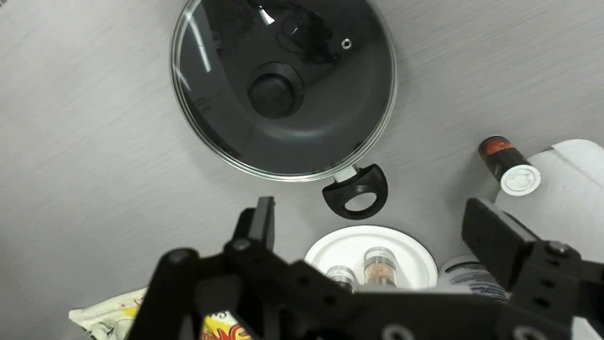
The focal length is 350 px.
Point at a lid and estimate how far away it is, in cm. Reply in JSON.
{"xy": [284, 66], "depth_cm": 33.9}
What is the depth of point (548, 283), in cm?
9.1
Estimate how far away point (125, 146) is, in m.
0.575
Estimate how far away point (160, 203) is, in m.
0.621
